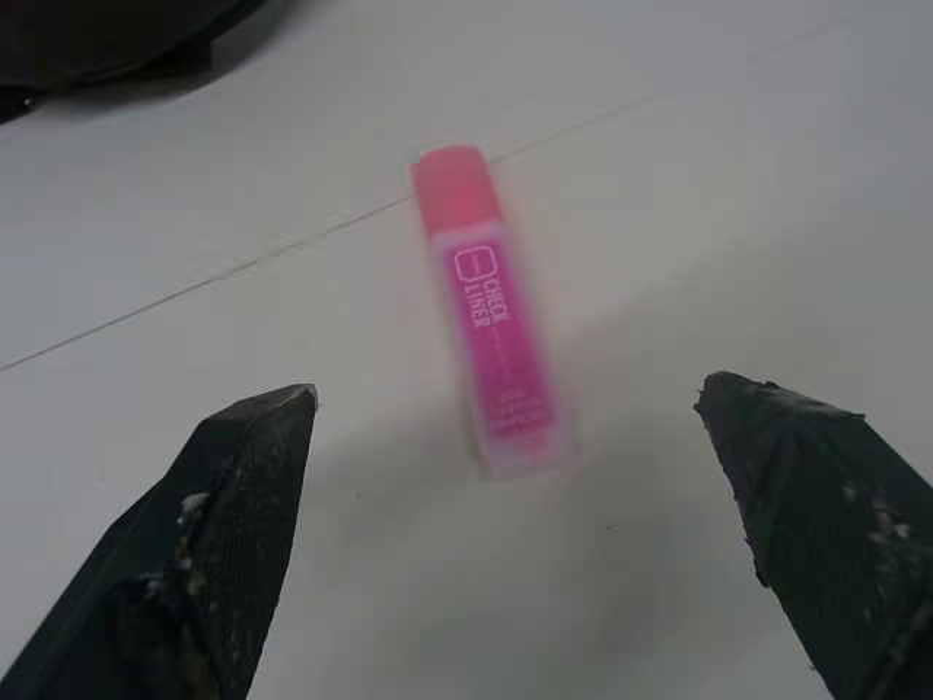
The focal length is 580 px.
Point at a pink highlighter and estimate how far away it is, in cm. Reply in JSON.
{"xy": [522, 430], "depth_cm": 14.7}
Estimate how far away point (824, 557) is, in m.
0.069
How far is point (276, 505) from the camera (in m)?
0.081
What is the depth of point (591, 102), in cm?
21.7
